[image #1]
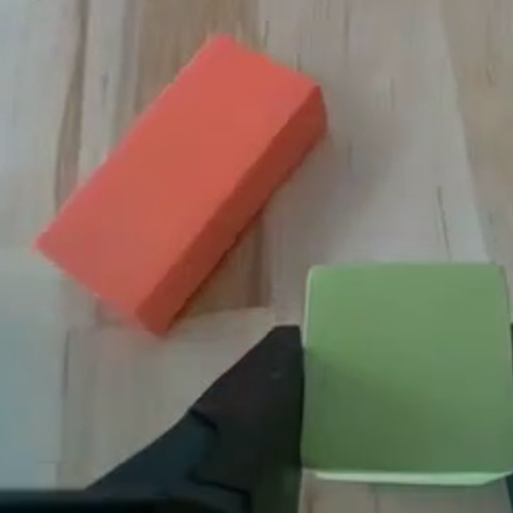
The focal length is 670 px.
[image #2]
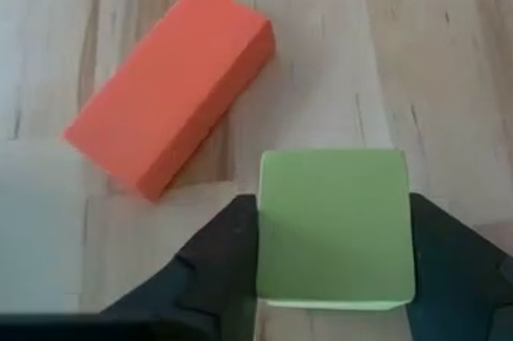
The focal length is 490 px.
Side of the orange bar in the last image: left.
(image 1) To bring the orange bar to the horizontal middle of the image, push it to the right.
